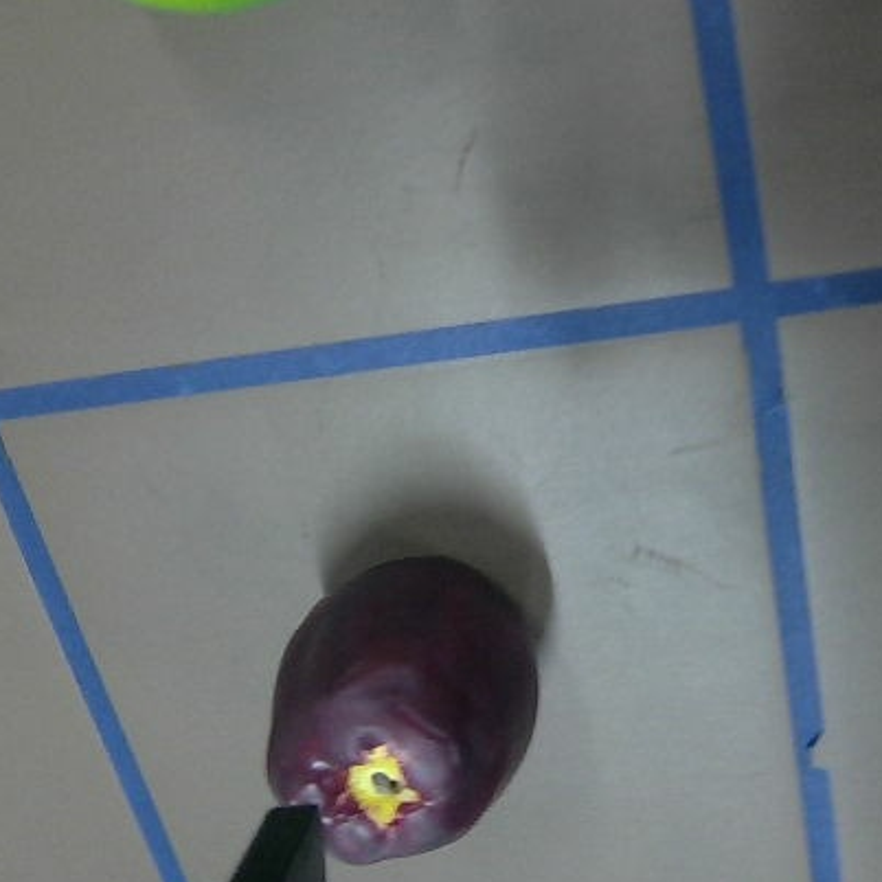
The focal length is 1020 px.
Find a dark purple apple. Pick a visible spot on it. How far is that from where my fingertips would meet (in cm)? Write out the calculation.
Where the fingertips would meet: at (629, 823), depth: about 16.0 cm
Dark purple apple: at (404, 705), depth: about 25.2 cm
Ahead = object depth - fingertip depth = 25.2 - 16.0 = 9.2 cm
Right of the fingertips: about -4.8 cm
Down from the fingertips: about 0.4 cm
Total distance = sqrt(ahead^2 + right^2 + down^2) = sqrt(9.2^2 + (-4.8)^2 + 0.4^2) = 10.4 cm
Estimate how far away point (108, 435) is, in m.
0.312
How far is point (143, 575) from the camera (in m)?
0.331
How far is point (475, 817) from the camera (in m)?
0.265
